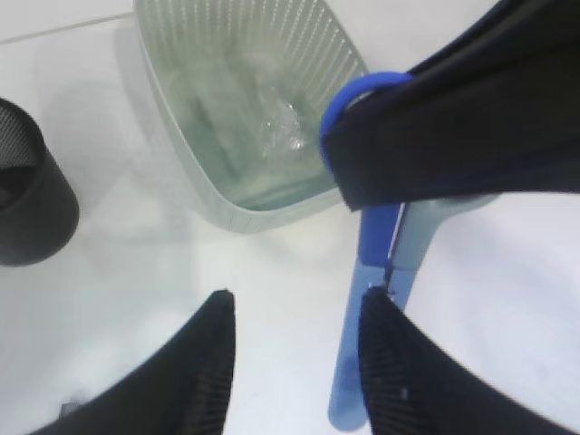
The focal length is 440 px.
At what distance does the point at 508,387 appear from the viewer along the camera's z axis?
0.381 m

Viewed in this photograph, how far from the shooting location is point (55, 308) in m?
0.333

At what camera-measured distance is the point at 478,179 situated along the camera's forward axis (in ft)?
0.324

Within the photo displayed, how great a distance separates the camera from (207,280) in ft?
1.194

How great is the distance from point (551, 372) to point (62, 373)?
39.8cm

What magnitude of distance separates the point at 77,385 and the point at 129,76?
27.1 cm

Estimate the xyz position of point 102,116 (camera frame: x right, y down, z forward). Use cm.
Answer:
(-16.9, -7.8, 40.3)

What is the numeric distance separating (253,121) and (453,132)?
13.54 inches

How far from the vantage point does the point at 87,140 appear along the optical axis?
391 mm

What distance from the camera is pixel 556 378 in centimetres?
39.4

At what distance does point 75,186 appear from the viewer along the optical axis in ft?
1.223

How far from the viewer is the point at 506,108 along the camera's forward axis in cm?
9.1

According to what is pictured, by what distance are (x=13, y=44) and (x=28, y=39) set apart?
1.4 centimetres

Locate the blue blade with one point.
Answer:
(349, 363)

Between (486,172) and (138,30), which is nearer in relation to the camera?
(486,172)

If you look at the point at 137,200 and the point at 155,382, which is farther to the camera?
the point at 137,200

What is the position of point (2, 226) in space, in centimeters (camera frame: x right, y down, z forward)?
(-17.3, 1.4, 26.9)

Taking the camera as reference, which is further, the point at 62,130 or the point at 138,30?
the point at 62,130
